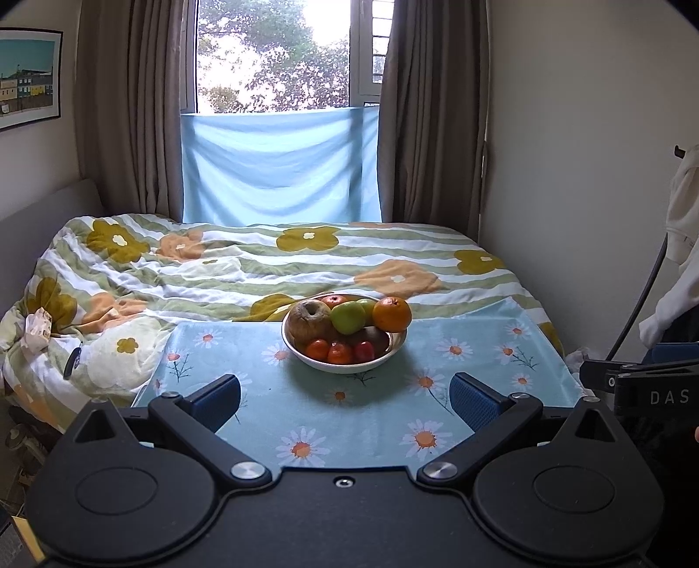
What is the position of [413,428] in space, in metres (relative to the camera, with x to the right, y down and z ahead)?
(0.090, 0.162, 0.394)

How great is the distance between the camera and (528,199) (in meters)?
1.172

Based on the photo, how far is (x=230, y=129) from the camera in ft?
4.967

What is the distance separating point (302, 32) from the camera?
50.90 inches

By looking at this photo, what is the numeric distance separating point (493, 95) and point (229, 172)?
4.829ft

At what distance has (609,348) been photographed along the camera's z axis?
2.505 feet

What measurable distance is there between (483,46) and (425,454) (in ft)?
5.877

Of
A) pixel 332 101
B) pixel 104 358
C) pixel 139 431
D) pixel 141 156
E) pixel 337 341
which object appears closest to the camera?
pixel 139 431

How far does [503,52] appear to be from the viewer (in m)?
1.074

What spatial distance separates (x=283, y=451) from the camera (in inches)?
14.29

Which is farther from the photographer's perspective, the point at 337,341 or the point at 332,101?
the point at 332,101

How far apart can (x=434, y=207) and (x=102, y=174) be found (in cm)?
187.7

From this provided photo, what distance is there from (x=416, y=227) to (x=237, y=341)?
48.67 inches

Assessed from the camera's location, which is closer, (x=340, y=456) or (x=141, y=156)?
(x=340, y=456)

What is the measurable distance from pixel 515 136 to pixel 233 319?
1.376 m

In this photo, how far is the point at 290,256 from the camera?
124.8cm

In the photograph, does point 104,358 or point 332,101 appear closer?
point 104,358

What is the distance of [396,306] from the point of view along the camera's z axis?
0.492 m

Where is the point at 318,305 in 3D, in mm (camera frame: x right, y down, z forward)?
(-41, 4, 515)

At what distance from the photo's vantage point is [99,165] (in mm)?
1307

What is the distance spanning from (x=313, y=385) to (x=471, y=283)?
0.800 metres

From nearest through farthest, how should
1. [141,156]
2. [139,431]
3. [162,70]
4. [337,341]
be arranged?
1. [139,431]
2. [337,341]
3. [162,70]
4. [141,156]

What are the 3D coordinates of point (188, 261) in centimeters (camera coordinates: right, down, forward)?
(-63.6, -17.0, 122.1)
